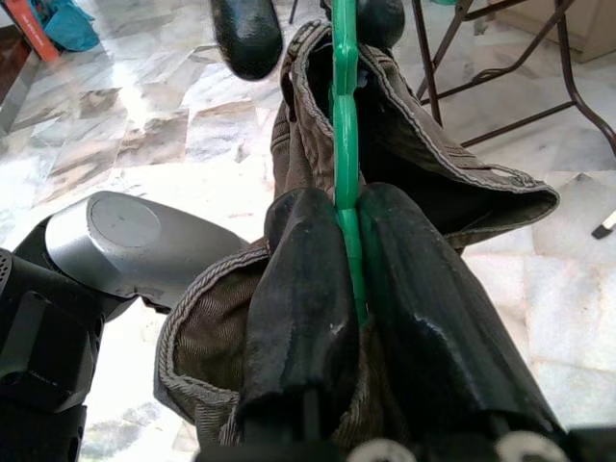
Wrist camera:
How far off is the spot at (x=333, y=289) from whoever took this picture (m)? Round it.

0.06

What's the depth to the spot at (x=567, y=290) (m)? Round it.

0.85

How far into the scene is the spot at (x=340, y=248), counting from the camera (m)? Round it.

0.07

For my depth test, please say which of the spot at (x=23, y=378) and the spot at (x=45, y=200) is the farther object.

spot at (x=45, y=200)

